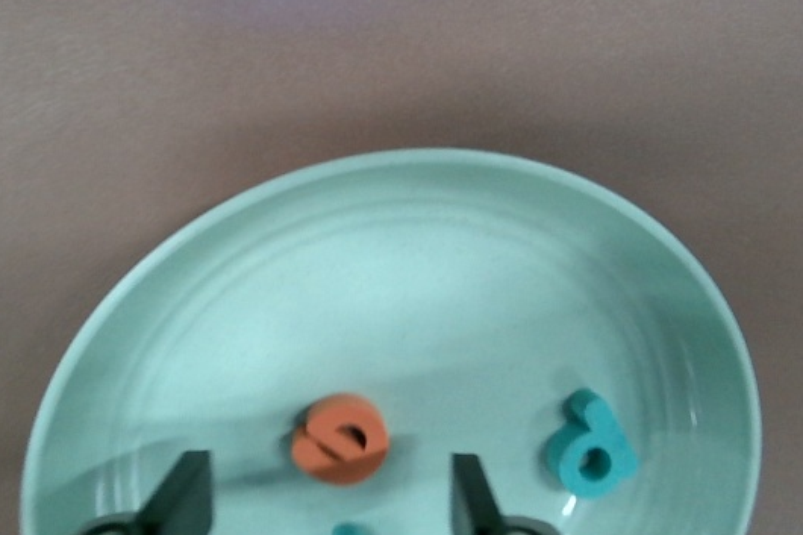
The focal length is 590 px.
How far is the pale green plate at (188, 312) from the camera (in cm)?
15.2
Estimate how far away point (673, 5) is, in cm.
15.8
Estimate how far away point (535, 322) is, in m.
0.172
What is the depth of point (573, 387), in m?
0.180
